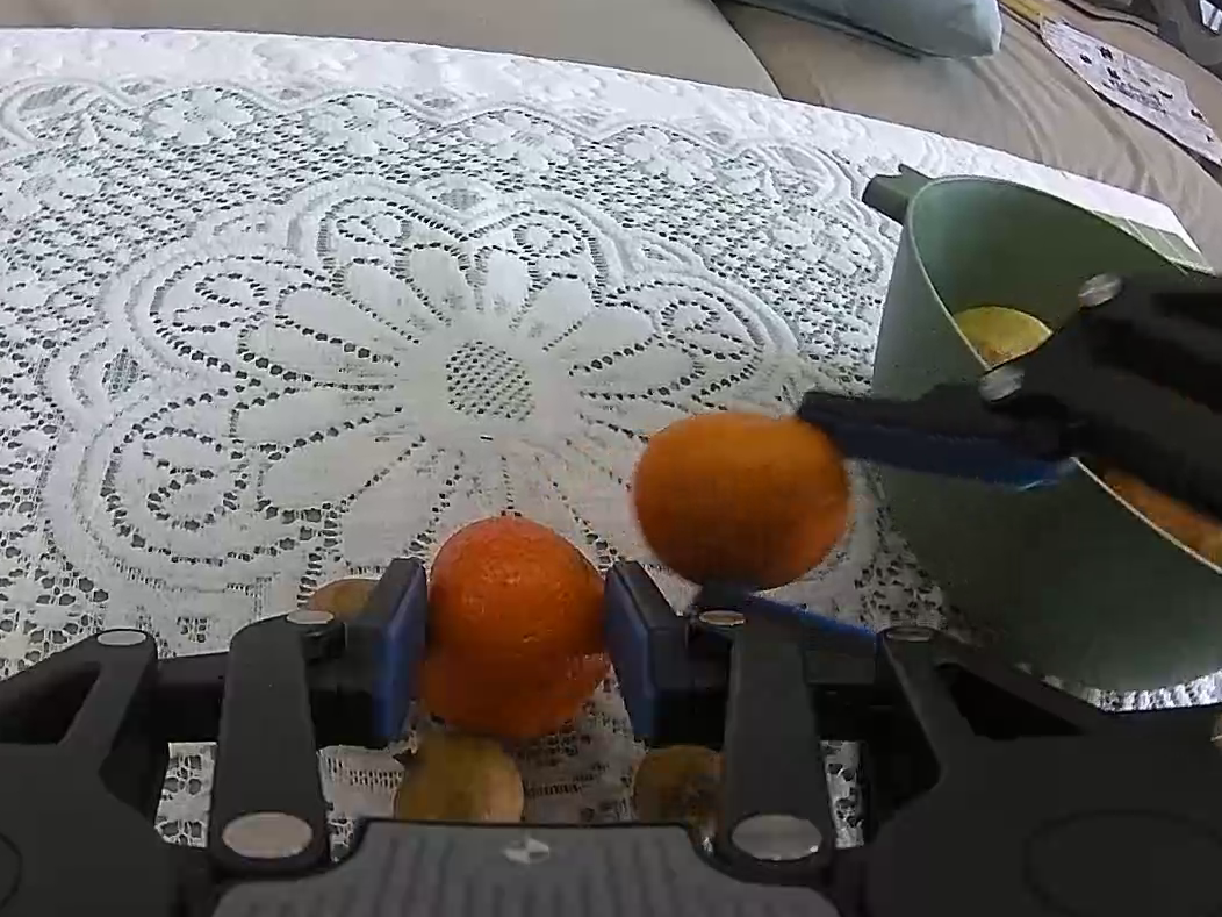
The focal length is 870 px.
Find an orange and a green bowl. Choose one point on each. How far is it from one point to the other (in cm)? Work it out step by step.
Orange: pixel (742, 501), depth: about 15.8 cm
Green bowl: pixel (1072, 579), depth: about 17.4 cm
Offset across the image: about 9.4 cm
Depth offset = 17.4 - 15.8 = 1.6 cm
Total distance = sqrt(offset across the image^2 + depth offset^2) = sqrt(9.4^2 + 1.6^2) = 9.5 cm
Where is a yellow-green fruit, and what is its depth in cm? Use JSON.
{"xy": [1000, 332], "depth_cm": 24.3}
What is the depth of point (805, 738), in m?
0.074
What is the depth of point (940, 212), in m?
0.261
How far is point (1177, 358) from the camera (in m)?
0.119
